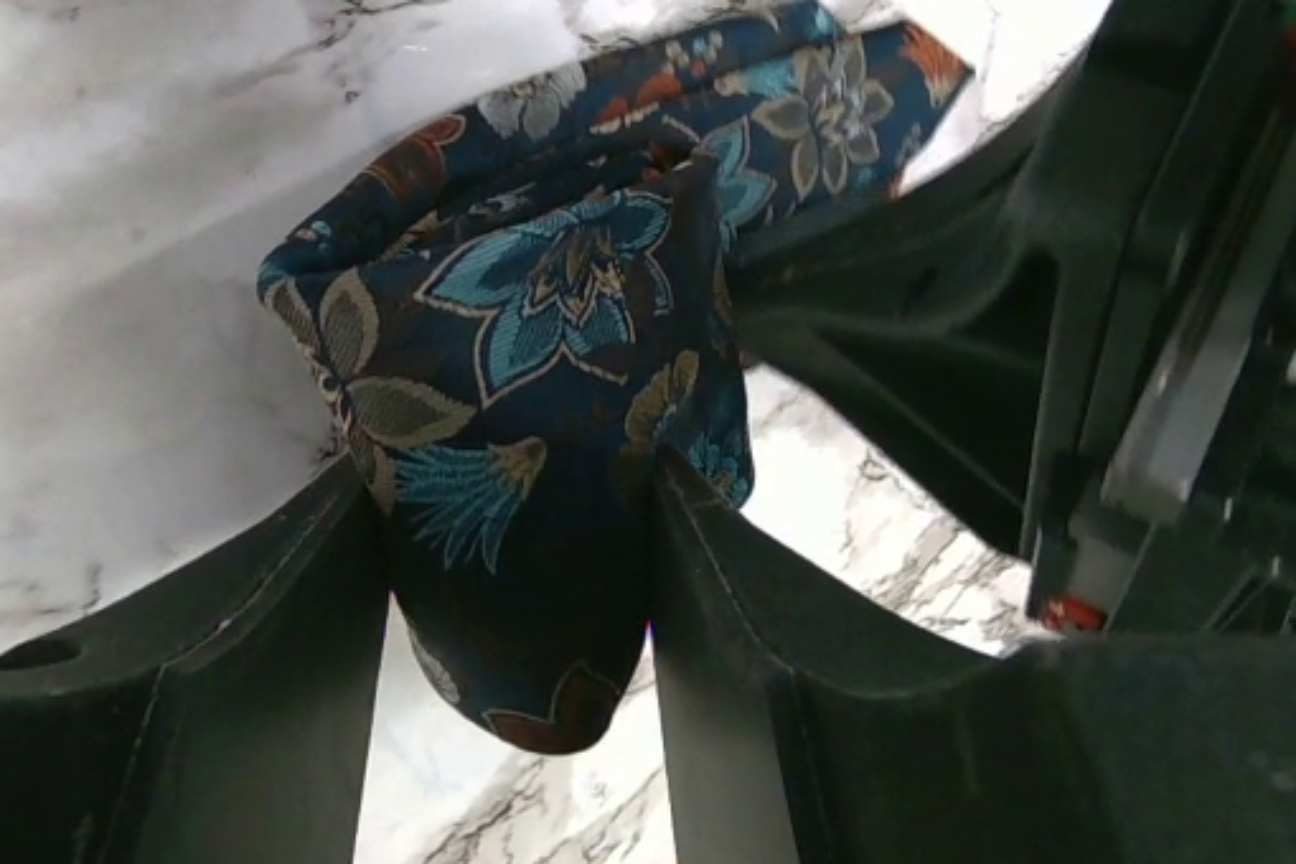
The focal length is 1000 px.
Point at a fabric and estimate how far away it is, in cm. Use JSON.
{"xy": [506, 301], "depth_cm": 11.4}
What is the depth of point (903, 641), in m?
0.07
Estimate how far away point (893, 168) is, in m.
0.22
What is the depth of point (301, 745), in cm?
9.0
